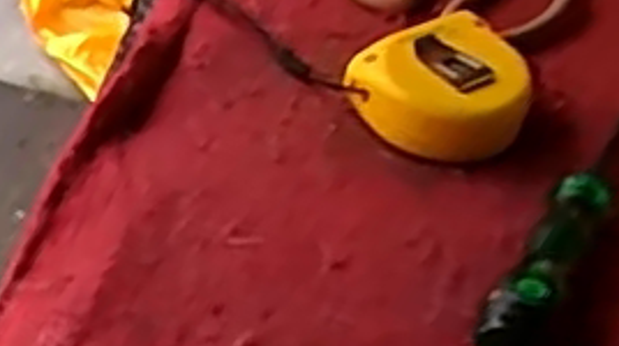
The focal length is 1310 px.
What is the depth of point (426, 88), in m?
0.552
